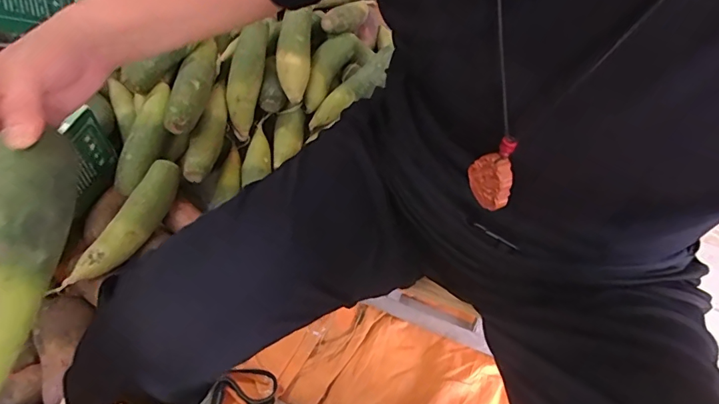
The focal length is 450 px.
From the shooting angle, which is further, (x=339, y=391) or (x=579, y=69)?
(x=339, y=391)

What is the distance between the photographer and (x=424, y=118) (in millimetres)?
354

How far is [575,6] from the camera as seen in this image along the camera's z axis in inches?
7.75

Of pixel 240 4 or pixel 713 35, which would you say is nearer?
pixel 713 35

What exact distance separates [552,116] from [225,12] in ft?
1.041

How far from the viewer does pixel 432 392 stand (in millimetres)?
657

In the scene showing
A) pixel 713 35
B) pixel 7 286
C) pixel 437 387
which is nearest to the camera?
pixel 713 35

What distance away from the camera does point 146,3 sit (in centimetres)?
37.3

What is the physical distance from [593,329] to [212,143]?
64.4 centimetres

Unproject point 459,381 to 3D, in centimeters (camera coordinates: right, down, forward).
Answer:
(14.6, 26.3, 65.8)

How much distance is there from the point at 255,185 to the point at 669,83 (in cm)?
32.5

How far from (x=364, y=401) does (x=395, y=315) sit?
5.57 inches

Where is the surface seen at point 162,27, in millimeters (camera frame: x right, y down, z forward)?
(-171, -151, 390)

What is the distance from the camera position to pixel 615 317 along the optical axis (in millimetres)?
353

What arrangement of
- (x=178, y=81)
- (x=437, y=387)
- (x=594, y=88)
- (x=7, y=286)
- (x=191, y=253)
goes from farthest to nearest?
(x=178, y=81) → (x=437, y=387) → (x=191, y=253) → (x=7, y=286) → (x=594, y=88)

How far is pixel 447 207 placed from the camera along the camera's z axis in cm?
36.6

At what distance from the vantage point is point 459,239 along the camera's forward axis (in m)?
0.374

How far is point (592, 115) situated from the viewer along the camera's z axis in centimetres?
22.0

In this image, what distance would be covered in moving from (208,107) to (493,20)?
64.8cm

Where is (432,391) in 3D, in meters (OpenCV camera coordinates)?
(0.107, 0.277, 0.658)

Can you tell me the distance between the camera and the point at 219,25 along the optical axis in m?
0.421

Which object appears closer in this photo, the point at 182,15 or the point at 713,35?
the point at 713,35

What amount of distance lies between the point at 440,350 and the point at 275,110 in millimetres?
512
